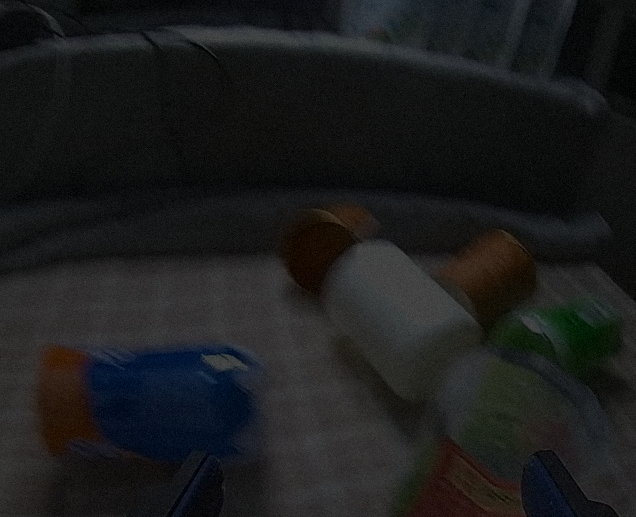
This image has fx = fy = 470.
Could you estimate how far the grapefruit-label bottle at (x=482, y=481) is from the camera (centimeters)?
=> The distance between the lens and the grapefruit-label bottle at (x=482, y=481) is 14.5cm.
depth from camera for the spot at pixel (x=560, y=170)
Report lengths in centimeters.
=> From the lens, the spot at pixel (x=560, y=170) is about 52.1cm away.
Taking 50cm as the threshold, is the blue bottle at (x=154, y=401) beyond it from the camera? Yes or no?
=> no
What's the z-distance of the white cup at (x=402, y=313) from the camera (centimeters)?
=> The depth of the white cup at (x=402, y=313) is 27.7cm.
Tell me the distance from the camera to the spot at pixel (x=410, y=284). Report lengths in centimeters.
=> The spot at pixel (x=410, y=284) is at a depth of 29.4cm.
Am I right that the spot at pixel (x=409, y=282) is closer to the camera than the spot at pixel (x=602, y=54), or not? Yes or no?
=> yes
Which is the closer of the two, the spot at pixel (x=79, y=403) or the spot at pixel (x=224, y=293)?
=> Of the spot at pixel (x=79, y=403) and the spot at pixel (x=224, y=293), the shallower in depth is the spot at pixel (x=79, y=403).
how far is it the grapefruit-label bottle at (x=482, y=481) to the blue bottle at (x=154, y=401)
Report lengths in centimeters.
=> The distance separating the grapefruit-label bottle at (x=482, y=481) and the blue bottle at (x=154, y=401) is roughly 15.1cm.
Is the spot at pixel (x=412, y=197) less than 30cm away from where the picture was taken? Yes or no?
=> no
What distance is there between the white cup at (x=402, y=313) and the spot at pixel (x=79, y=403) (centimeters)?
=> The straight-line distance between the white cup at (x=402, y=313) and the spot at pixel (x=79, y=403) is 18.8cm.
